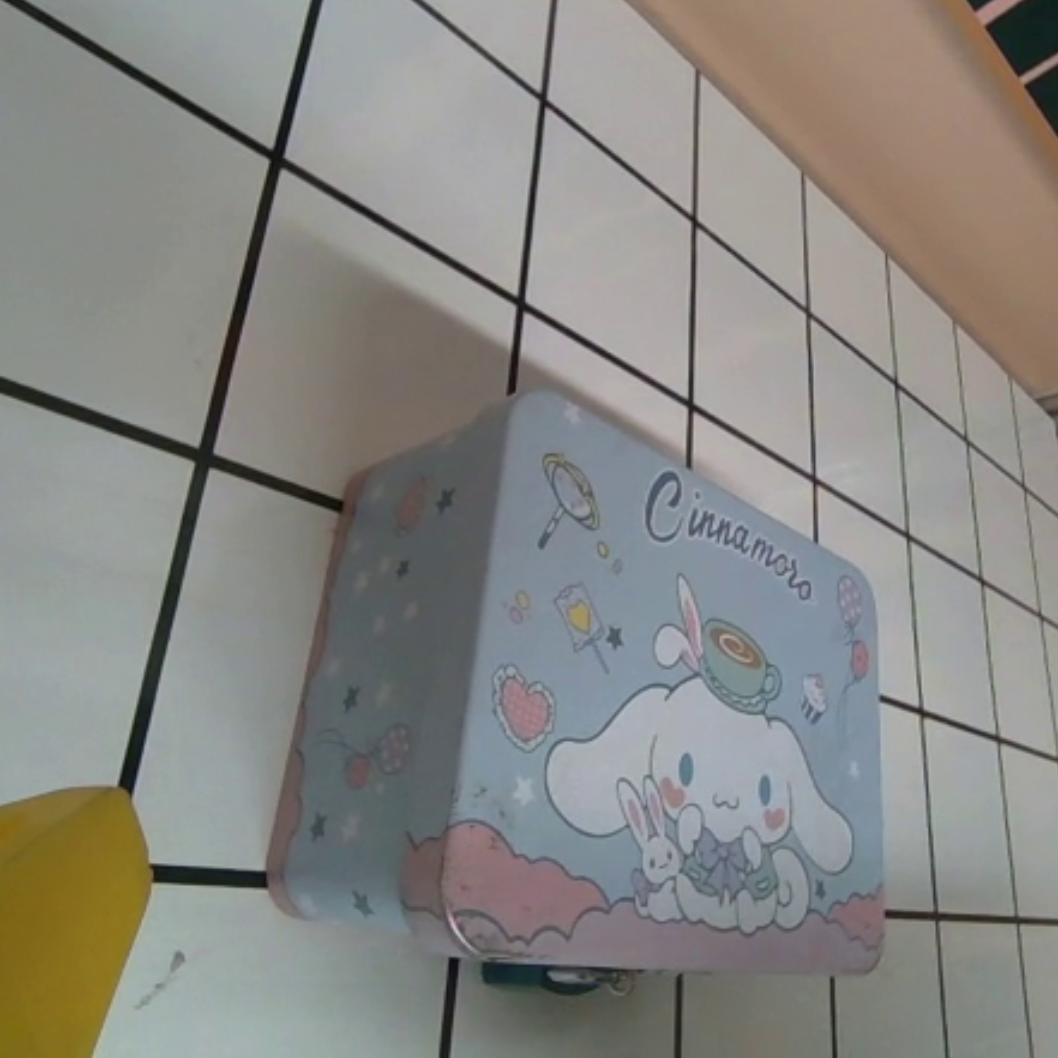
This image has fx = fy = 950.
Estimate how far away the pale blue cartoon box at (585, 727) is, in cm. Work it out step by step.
Real size ≈ 12.7 cm
Edges: (571, 962), (605, 423)
Size in pixels = sqrt((605 - 571)^2 + (962 - 423)^2) = 540 px
Depth = focal length * real size / size in pixels = 950 * 12.7 / 540 = 22.3 cm
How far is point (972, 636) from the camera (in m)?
0.580
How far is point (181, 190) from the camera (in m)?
0.260
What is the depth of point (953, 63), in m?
0.529
